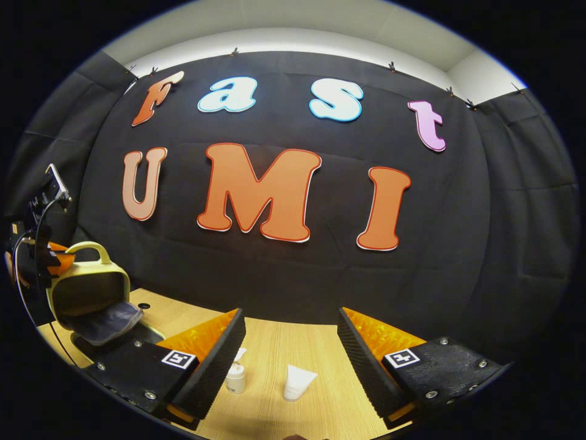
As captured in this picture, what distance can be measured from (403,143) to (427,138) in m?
0.13

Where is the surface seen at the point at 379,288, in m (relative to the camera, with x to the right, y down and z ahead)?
(0.306, 0.267, 0.601)

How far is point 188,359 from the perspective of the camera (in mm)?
58

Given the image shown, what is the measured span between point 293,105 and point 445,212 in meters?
0.68

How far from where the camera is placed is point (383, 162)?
55.3 centimetres

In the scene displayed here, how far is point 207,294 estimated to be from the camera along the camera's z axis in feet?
2.15

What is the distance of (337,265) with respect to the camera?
60.1 centimetres

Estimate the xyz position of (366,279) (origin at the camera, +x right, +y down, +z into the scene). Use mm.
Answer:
(249, 225, 601)

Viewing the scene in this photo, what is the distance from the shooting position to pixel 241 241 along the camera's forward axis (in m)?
0.61

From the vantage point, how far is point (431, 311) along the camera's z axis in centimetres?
59.3

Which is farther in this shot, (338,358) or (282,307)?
(282,307)

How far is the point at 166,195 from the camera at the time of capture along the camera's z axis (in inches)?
23.95

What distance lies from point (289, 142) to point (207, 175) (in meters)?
0.29

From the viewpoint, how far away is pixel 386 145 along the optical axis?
21.50 inches

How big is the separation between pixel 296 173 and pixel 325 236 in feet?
0.75

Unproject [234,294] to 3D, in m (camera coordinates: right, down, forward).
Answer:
(-0.213, 0.305, 0.644)

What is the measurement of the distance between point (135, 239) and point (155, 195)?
10.27 inches

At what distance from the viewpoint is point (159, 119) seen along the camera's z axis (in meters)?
0.58

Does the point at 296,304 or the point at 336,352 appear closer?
the point at 336,352

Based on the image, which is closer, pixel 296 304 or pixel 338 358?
pixel 338 358

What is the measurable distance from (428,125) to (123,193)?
1290 mm
